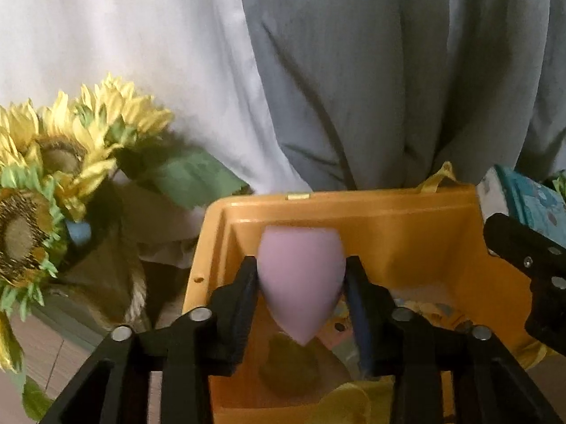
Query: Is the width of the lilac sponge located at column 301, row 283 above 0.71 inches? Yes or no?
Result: Yes.
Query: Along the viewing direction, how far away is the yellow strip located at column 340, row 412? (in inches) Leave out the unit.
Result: 3.3
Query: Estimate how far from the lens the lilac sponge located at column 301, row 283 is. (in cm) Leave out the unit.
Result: 9.6
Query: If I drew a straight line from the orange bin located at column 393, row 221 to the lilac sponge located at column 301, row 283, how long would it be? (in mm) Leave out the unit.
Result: 180
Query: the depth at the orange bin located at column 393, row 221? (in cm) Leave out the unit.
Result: 25.2
